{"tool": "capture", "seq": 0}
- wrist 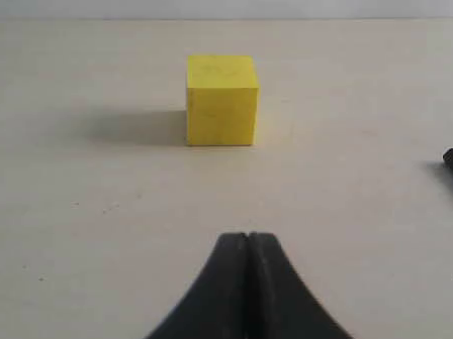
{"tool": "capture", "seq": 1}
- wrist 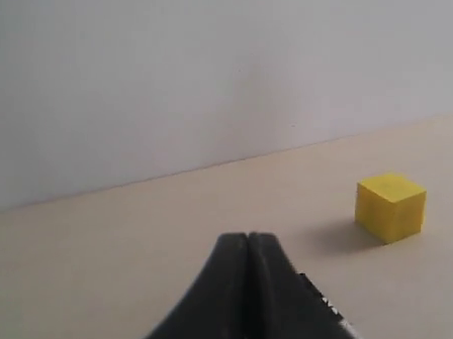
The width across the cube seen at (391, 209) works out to 3.4 inches.
